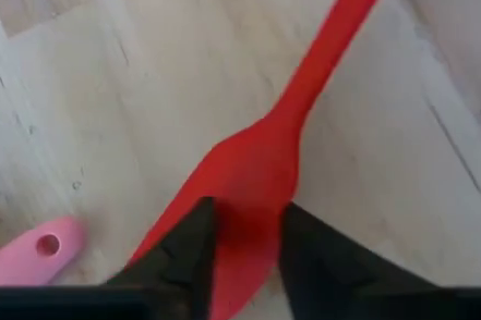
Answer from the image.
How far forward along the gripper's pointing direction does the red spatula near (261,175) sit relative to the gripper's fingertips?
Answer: 0.007 m
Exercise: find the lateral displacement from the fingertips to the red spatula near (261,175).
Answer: right 0.005 m
